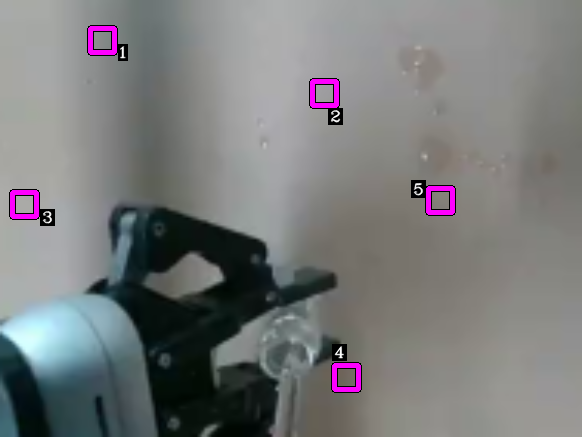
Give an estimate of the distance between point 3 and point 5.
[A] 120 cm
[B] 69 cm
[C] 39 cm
C
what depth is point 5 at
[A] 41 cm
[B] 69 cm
A
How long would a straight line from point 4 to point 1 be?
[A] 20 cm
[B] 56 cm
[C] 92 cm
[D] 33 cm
D
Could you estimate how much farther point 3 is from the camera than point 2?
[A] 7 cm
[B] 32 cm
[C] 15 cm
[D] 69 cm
C
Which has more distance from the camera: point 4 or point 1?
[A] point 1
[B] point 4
A
